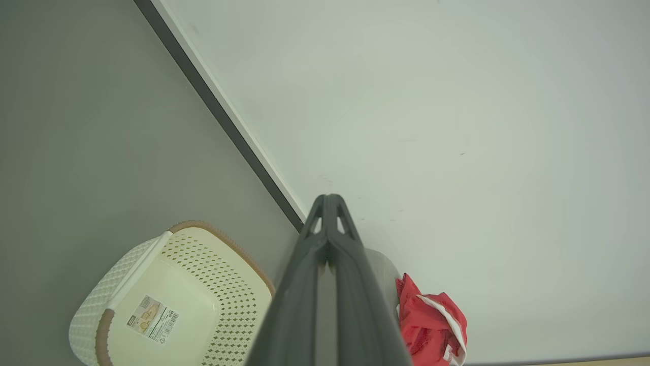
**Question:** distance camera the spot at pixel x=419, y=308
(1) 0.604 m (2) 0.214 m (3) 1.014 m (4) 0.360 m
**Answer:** 1

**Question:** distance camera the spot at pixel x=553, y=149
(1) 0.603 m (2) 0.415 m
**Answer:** 1

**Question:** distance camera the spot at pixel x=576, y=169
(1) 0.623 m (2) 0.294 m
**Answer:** 1

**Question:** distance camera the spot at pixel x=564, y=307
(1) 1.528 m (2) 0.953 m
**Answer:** 2

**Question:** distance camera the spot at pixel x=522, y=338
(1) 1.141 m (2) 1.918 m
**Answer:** 1

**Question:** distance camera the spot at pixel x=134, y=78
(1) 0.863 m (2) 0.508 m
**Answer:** 2

